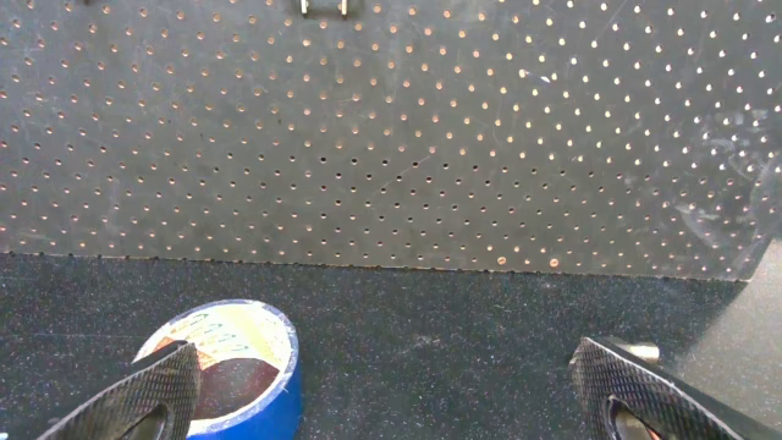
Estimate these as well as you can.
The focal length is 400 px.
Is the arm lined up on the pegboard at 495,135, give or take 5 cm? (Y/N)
N.
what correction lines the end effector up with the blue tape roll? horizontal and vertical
The move is 6.2 cm to the left and 10.6 cm down.
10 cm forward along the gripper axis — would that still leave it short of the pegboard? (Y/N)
Y.
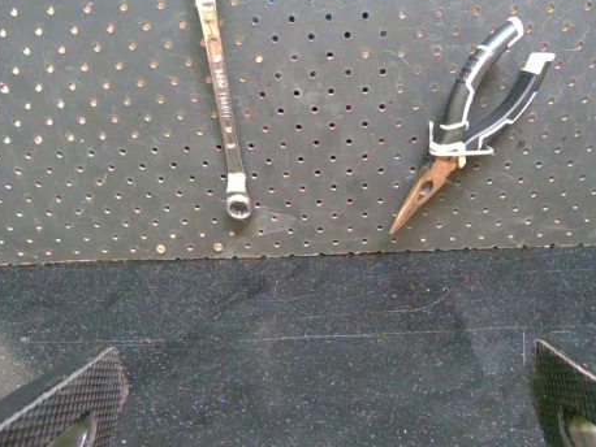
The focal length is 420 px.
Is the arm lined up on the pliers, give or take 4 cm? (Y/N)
N.
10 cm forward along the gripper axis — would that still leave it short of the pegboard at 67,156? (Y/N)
Y.
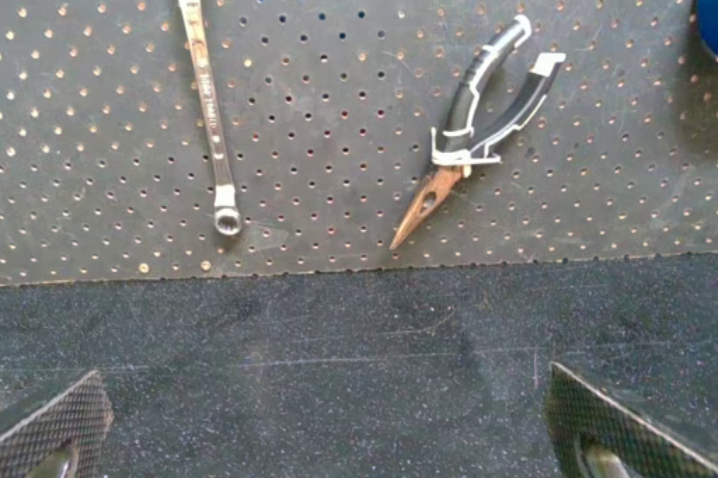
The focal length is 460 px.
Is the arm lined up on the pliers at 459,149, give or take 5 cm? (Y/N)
N.
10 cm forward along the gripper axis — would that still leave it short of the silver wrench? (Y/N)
Y.
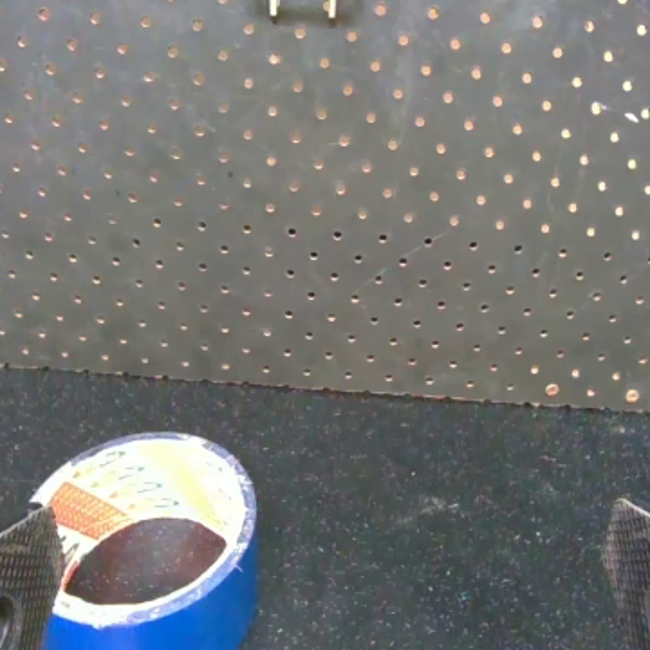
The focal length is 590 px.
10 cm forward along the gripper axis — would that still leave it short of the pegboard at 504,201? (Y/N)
Y.
